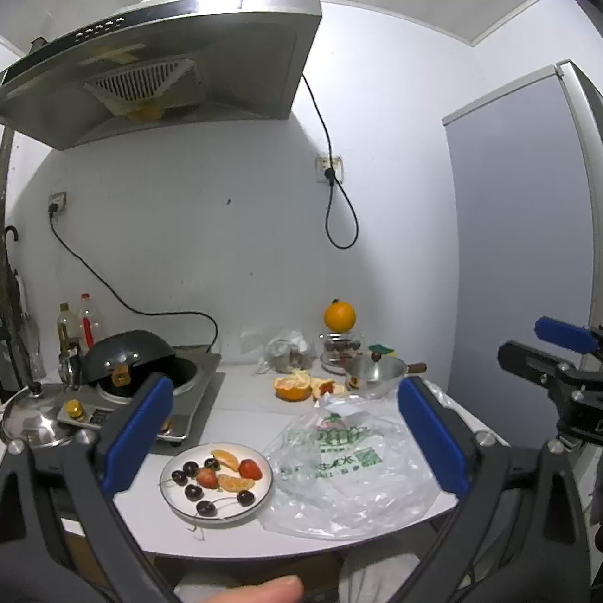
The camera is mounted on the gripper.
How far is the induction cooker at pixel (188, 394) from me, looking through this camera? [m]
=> 0.570 m.
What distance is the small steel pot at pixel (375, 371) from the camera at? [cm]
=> 70.1 cm.
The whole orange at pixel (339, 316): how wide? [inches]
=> 3.7 in.
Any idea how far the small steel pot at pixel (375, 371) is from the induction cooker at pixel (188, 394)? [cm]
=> 46.8 cm.
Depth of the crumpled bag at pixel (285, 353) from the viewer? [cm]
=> 82.7 cm.
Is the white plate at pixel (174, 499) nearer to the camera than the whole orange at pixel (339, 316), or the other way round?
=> The white plate.
